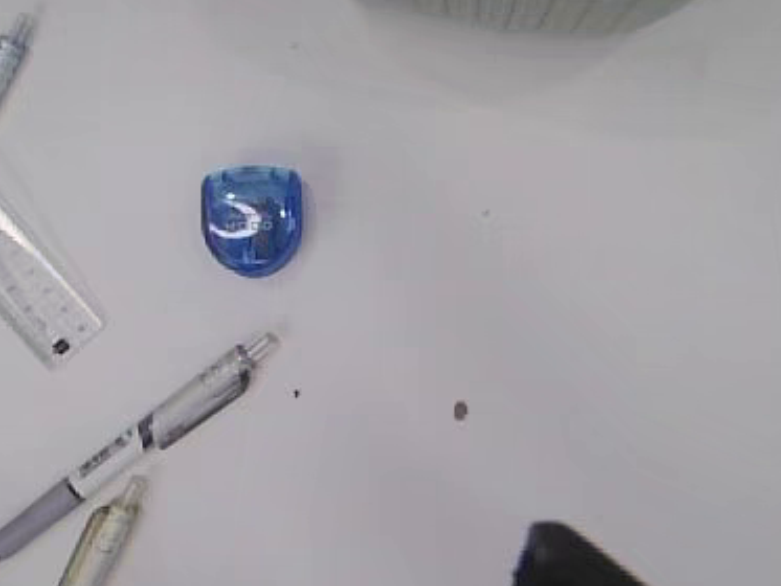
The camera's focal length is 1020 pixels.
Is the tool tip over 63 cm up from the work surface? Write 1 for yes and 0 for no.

0

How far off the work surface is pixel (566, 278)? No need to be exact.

0 cm

